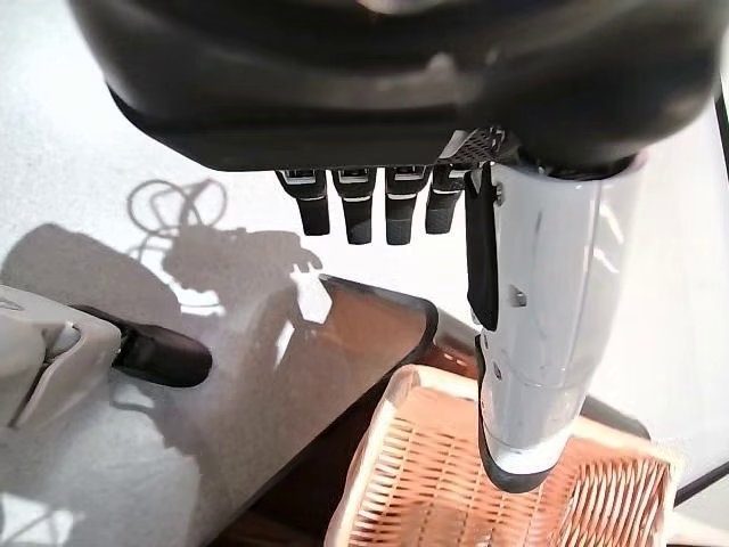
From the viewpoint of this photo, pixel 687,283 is 1.003 m away.
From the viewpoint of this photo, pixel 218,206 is 0.524 m away.
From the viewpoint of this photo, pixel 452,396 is 0.193 m away.
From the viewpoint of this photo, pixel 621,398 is 0.851 m away.
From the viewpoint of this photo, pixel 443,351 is 0.238 m away.
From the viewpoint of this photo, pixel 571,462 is 0.284 m away.
